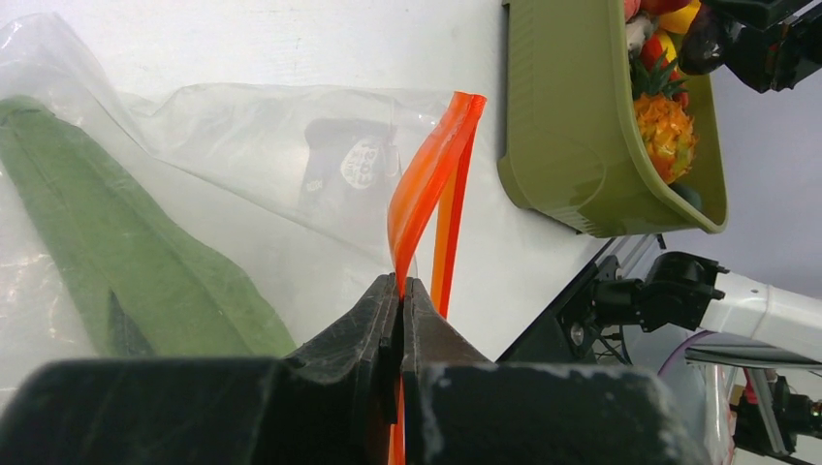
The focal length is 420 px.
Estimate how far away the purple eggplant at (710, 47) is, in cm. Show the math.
True size ≈ 4.1 cm
Opposite edges: (686, 34), (726, 55)
Apparent size = √((726 − 686)² + (55 − 34)²) = 45 px
Distance from the camera = focal length × true size / apparent size = 420 × 4.1 / 45 = 38.3 cm
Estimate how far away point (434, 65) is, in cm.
46.1
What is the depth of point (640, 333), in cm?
68.5
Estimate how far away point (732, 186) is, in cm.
71.1
